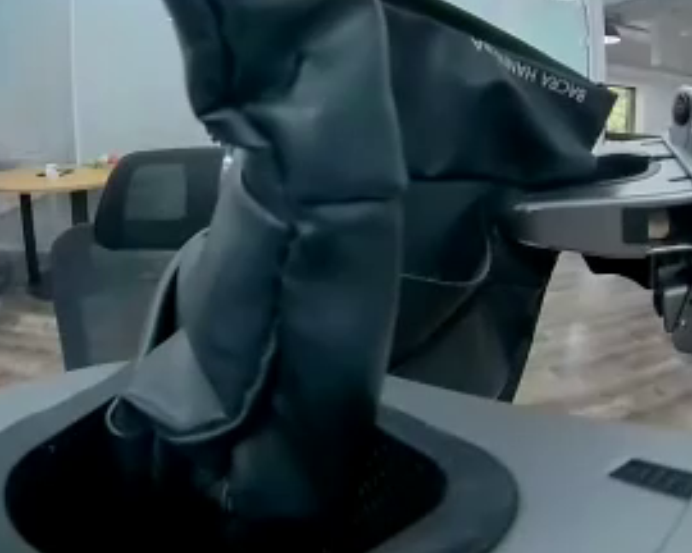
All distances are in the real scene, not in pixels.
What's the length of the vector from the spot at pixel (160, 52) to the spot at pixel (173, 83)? Best guess: 24.8 cm.
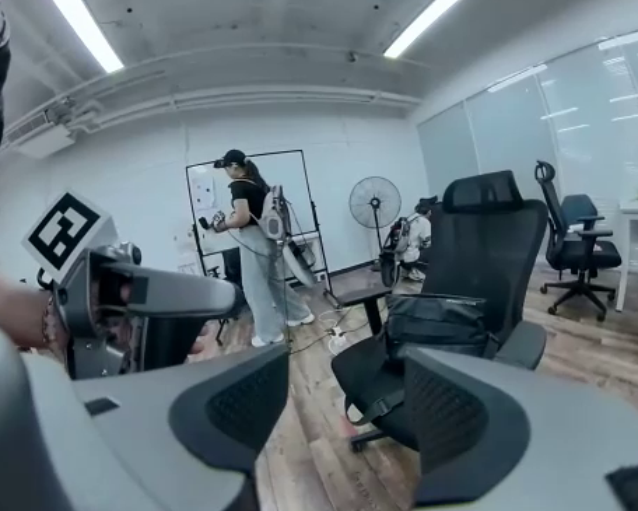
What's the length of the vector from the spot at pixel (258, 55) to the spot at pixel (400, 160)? Best guess: 290.2 cm.
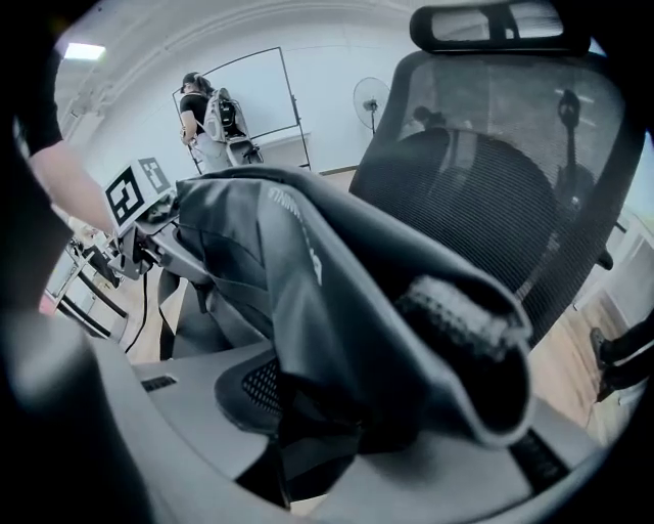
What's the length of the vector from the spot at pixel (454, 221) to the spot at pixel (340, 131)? Best guess: 272.3 cm.
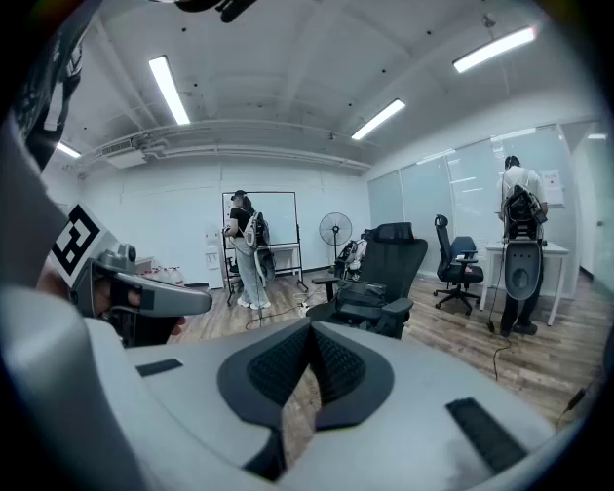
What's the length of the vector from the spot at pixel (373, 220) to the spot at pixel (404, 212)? Best guess: 102.4 cm.
